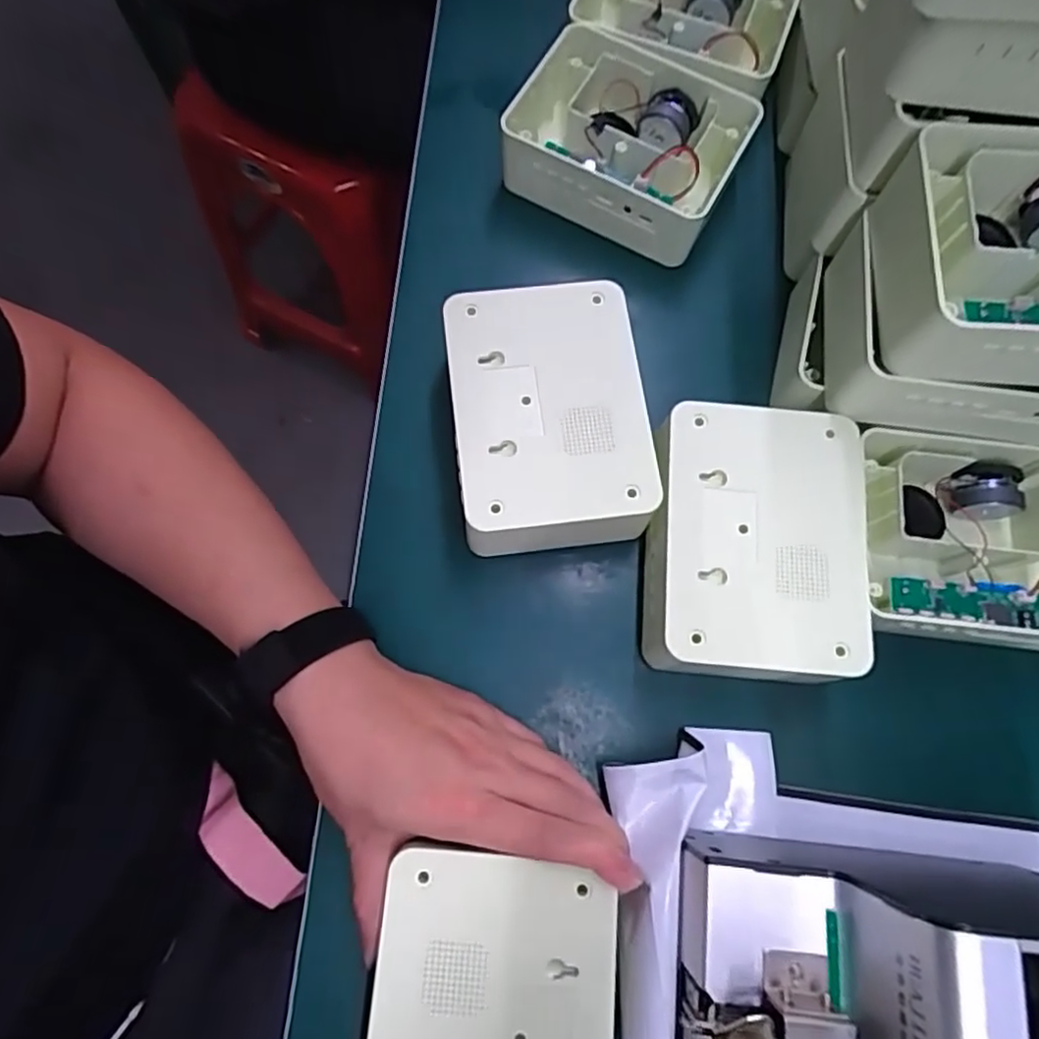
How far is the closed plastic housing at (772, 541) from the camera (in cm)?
36.2
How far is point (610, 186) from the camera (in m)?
0.416
